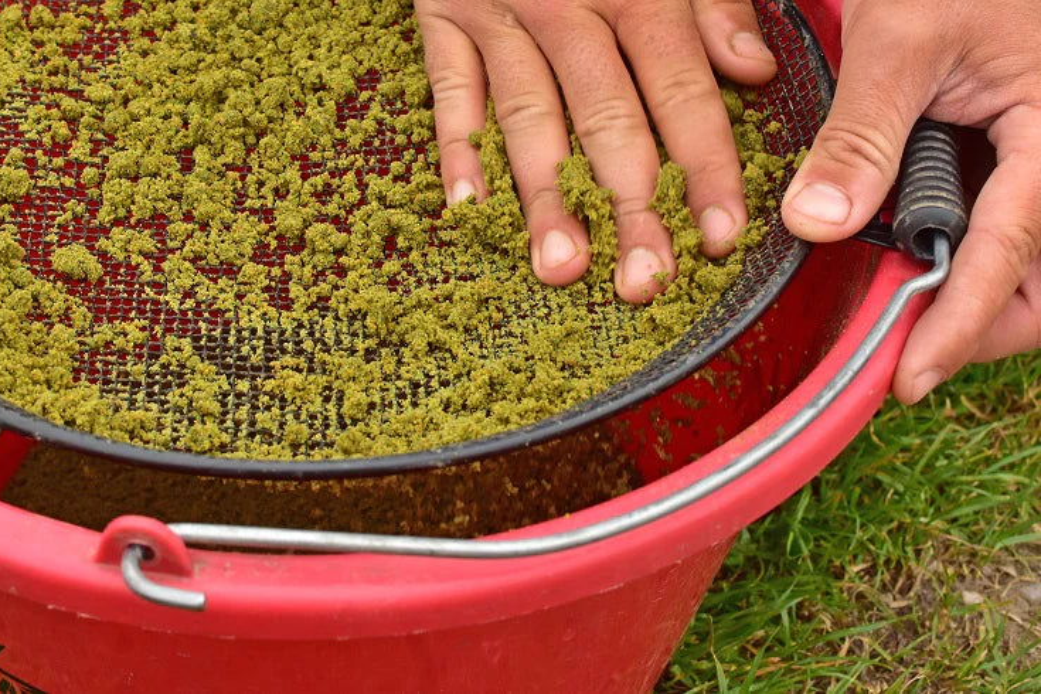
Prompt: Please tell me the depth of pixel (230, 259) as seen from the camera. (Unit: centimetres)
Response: 56.8 cm.

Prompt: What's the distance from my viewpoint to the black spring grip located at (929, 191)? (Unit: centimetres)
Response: 50.4 cm.

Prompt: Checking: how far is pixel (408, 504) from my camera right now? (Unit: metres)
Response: 0.573 m.

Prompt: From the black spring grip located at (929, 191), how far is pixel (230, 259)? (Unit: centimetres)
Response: 20.7 cm.

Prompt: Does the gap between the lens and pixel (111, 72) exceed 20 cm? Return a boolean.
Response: True

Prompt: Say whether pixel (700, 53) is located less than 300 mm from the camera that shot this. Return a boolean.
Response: False

